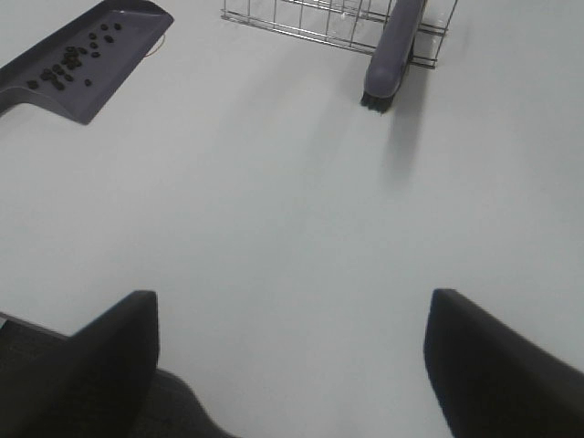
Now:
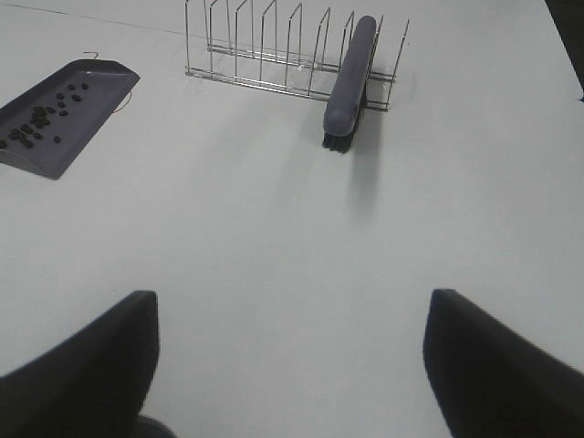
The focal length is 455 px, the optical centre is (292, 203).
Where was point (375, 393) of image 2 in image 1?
[394, 370]
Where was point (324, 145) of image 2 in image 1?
[362, 103]
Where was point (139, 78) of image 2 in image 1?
[173, 20]
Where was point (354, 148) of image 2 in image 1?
[395, 107]
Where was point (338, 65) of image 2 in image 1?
[386, 14]
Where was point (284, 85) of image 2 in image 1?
[324, 34]
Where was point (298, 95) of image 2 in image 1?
[340, 46]
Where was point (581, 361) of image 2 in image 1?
out of view
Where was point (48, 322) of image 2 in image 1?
[73, 270]
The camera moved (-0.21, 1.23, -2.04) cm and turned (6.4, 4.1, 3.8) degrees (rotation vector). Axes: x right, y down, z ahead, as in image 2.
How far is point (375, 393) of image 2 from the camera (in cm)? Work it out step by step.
Match in image 1: (394, 370)
Lens distortion: small
Without the rotation = (394, 370) rotated by (-6.4, -4.1, -3.8) degrees = (377, 421)
Parallax in y = 421 - 393 = 28 px
Pixels from centre = 421 - 203 = 218 px
Depth = (focal length · move down - pixels from centre · move ahead) / parallax = (455 · 1.23 - 218 · (-2.04)) / 28 = (559.65 - (-444.72)) / 28 = 1004.37 / 28 = 35.9 cm
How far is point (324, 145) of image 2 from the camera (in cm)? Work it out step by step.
Match in image 1: (362, 103)
Lens distortion: small
Without the rotation = (362, 103) rotated by (-6.4, -4.1, -3.8) degrees = (323, 153)
Parallax in y = 153 - 145 = 8 px, too small to triangulate
Estimated depth ≈ 57.4 cm
